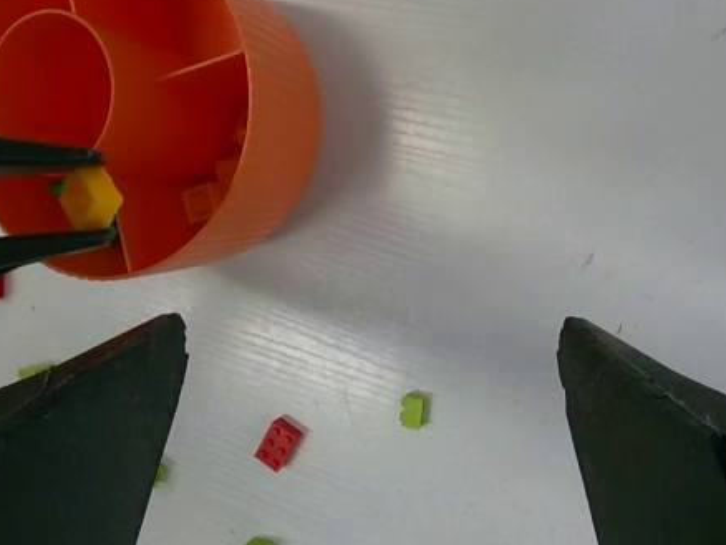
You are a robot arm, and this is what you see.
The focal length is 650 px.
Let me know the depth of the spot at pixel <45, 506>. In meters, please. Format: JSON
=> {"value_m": 0.094}
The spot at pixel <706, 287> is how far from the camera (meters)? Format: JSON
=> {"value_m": 0.286}
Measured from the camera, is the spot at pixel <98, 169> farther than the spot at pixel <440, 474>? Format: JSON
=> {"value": false}
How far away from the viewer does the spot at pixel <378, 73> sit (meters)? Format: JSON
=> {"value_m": 0.327}
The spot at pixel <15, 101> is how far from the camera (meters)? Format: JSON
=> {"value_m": 0.270}
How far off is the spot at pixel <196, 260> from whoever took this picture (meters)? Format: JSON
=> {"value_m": 0.289}
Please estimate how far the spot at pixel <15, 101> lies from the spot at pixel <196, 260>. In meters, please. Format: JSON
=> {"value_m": 0.097}
